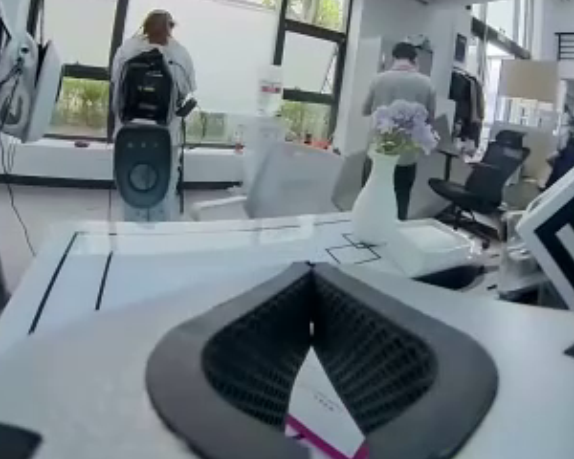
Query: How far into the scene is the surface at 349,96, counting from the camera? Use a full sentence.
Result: By my estimate, the surface at 349,96 is 3.16 m from the camera.
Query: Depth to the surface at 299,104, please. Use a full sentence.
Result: The distance from the camera to the surface at 299,104 is 3.28 m.
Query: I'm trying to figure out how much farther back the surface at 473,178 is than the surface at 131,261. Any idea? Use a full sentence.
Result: The range offset of the surface at 473,178 beyond the surface at 131,261 is 1.93 m.
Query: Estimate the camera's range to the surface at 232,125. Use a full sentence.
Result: From the lens, the surface at 232,125 is about 3.09 m away.
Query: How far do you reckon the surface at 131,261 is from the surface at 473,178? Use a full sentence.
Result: Measured in 3D, the distance from the surface at 131,261 to the surface at 473,178 is 2.83 m.
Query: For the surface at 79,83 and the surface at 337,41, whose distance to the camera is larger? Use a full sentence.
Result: Comparing how far the surface at 79,83 and the surface at 337,41 are from the camera, the farther is the surface at 337,41.
